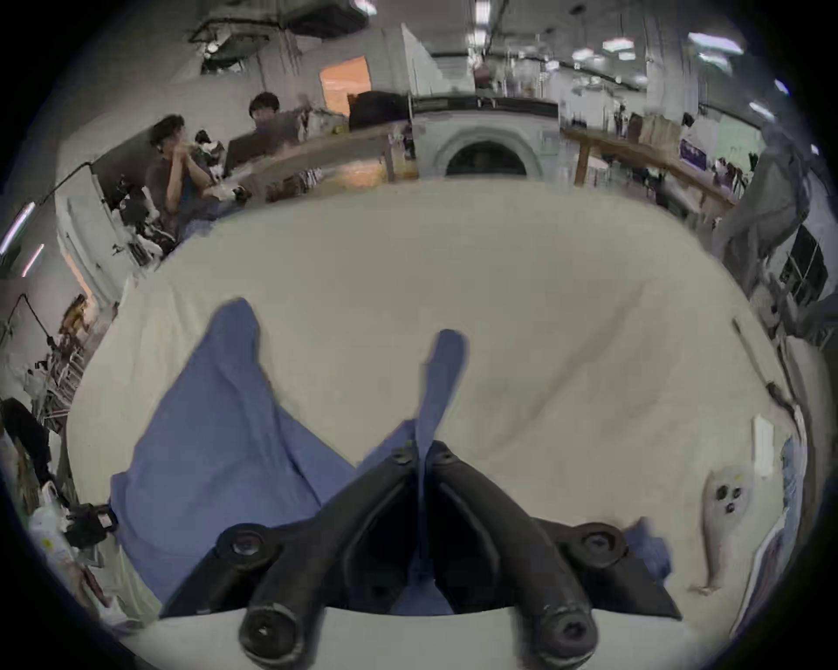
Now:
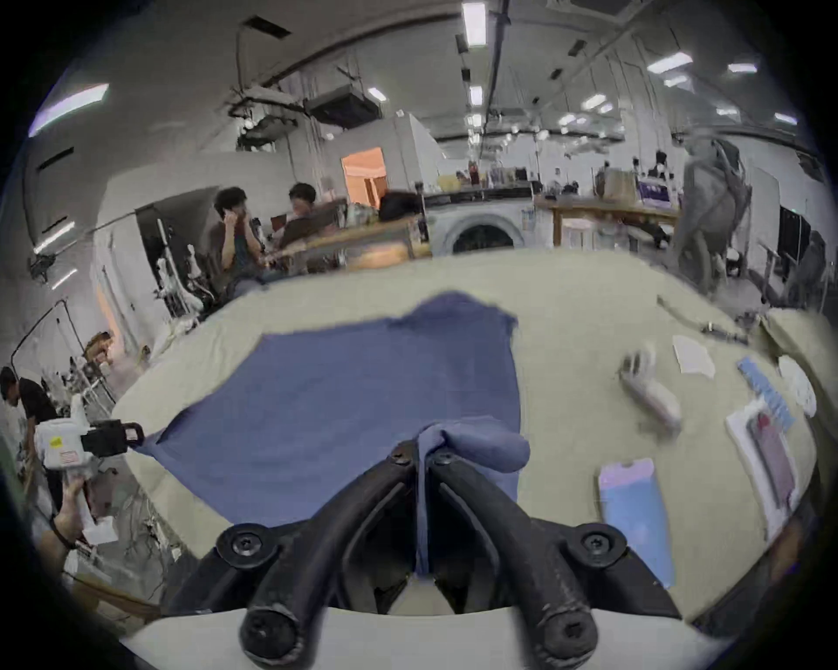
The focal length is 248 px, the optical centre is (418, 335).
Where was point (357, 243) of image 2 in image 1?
[321, 161]
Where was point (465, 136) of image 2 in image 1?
[464, 55]
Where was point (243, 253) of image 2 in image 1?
[190, 188]
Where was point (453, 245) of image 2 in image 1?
[447, 165]
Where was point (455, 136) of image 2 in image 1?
[453, 53]
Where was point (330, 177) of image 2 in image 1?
[307, 92]
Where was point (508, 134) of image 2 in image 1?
[513, 58]
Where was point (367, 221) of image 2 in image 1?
[333, 132]
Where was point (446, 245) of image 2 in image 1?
[437, 165]
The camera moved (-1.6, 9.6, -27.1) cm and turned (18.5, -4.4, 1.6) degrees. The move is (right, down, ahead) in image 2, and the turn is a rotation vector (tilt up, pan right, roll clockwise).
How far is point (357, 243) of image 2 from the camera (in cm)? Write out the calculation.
Match in image 1: (321, 161)
Lens distortion: too large to triangulate
Depth ≈ 126.1 cm
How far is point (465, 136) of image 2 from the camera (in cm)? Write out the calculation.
Match in image 1: (464, 55)
Lens distortion: too large to triangulate
Depth ≈ 592.1 cm
